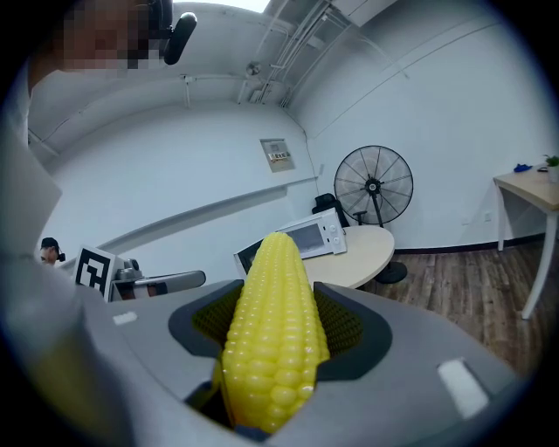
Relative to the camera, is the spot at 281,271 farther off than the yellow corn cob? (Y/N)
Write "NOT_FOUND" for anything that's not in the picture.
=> Y.
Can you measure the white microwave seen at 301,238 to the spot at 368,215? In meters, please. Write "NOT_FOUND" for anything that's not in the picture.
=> 0.923 meters.
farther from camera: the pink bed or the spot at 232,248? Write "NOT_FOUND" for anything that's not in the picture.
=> NOT_FOUND
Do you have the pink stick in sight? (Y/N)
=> N.
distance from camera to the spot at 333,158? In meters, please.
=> 1.841 meters.
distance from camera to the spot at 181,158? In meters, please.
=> 1.235 meters.
